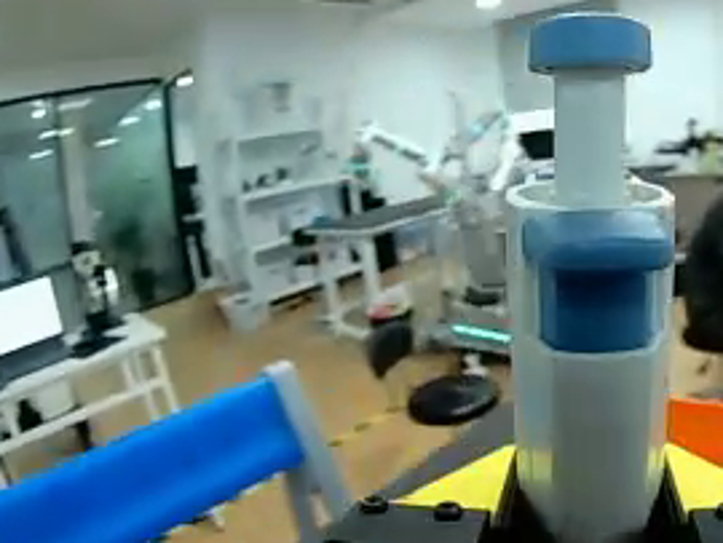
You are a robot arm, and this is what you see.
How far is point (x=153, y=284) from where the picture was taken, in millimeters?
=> 5833
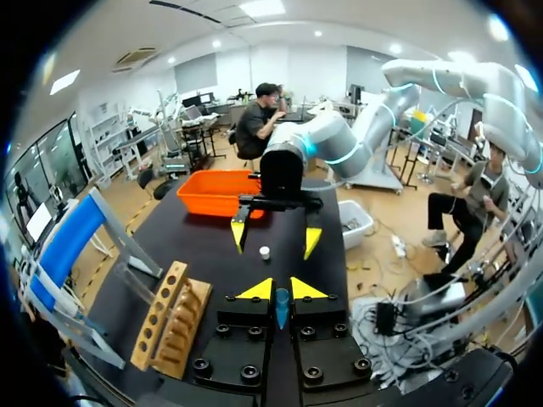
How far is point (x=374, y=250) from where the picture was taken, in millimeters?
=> 1346
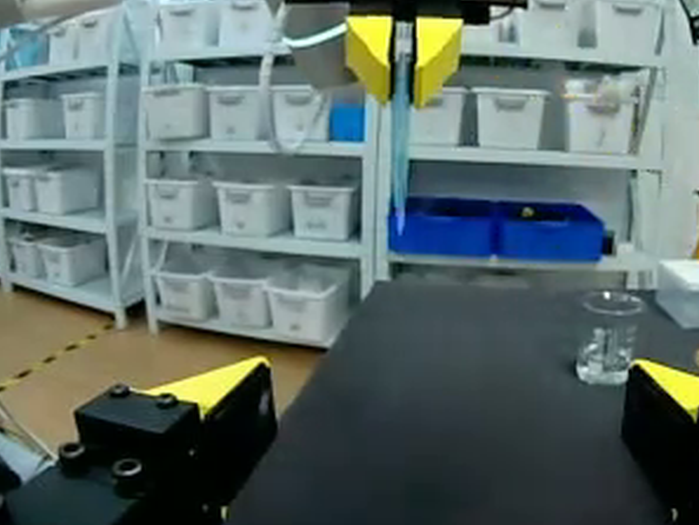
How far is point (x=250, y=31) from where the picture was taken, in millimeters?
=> 2020
